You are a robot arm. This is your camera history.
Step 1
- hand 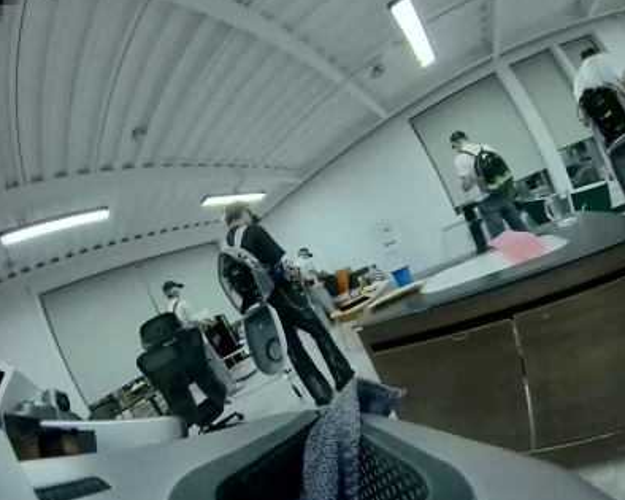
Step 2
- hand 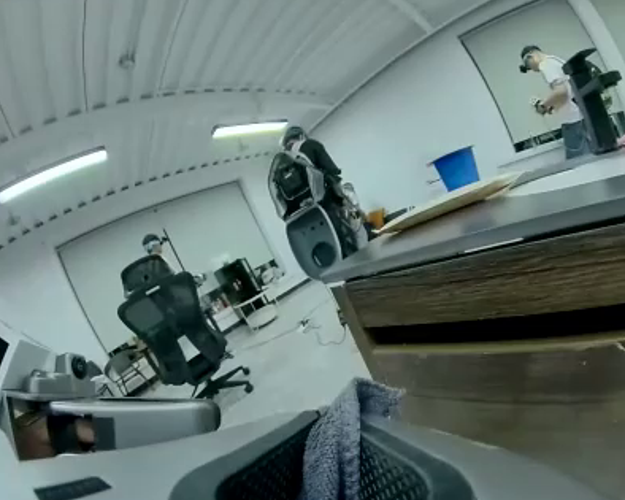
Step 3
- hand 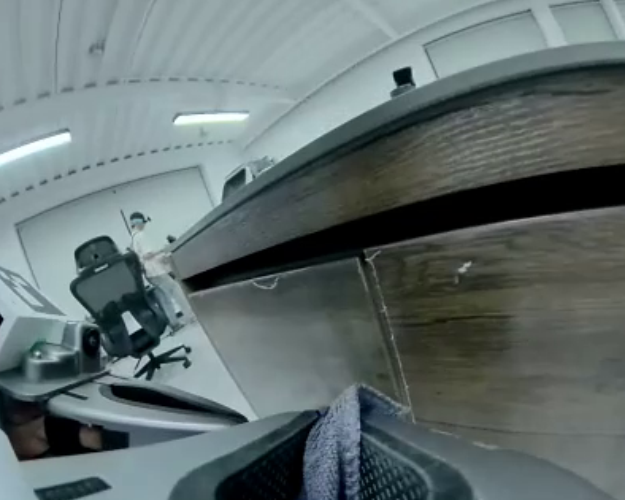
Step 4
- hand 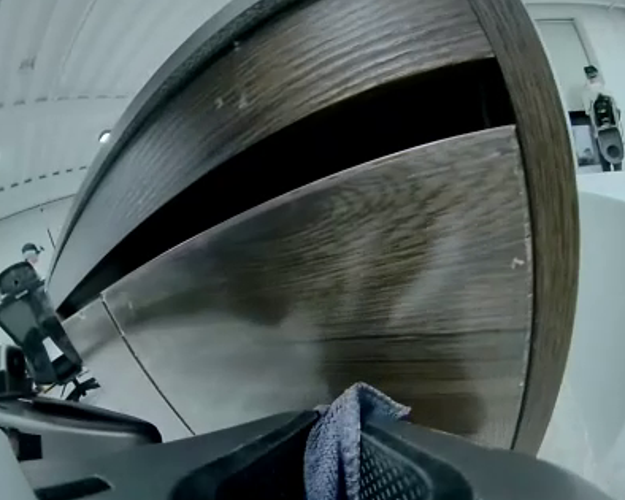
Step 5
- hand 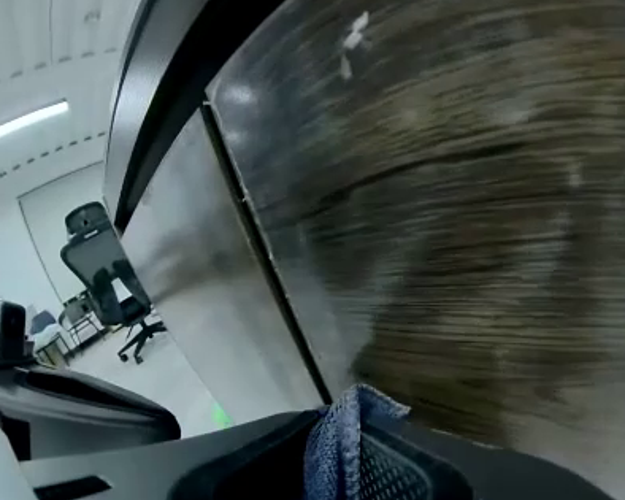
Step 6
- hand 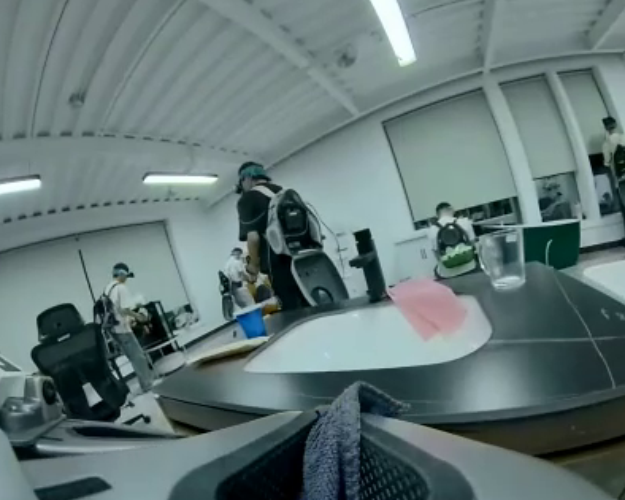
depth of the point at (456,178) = 3.1m
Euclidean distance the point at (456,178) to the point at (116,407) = 4.4m
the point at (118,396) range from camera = 1.3m
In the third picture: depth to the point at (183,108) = 2.9m
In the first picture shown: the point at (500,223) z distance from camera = 2.1m
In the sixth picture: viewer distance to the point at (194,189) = 4.6m
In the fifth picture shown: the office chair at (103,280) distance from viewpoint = 1.4m
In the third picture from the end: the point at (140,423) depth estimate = 0.1m
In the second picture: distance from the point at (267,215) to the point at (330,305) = 2.8m
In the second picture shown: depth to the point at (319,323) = 2.4m
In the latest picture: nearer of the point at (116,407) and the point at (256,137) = The point at (116,407)
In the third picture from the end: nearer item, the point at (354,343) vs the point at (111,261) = The point at (354,343)
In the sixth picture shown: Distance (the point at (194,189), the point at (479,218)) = 5.0m
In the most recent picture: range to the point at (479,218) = 3.0m
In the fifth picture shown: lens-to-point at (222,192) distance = 0.1m
